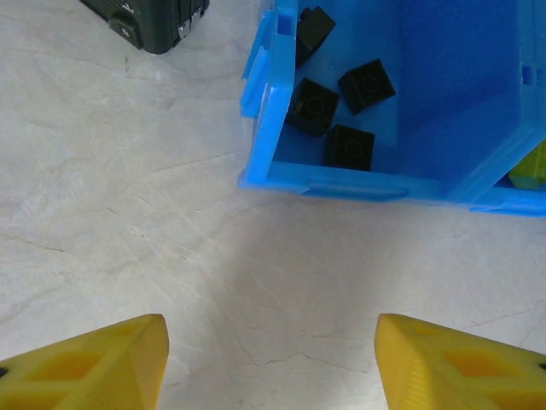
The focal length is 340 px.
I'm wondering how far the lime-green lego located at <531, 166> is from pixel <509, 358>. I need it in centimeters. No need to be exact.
29
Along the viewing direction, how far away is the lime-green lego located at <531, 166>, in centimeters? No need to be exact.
28
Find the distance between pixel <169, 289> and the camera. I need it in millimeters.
237
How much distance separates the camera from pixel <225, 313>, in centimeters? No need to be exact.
24
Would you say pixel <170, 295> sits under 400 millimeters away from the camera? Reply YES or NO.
YES
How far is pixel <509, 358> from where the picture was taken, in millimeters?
65
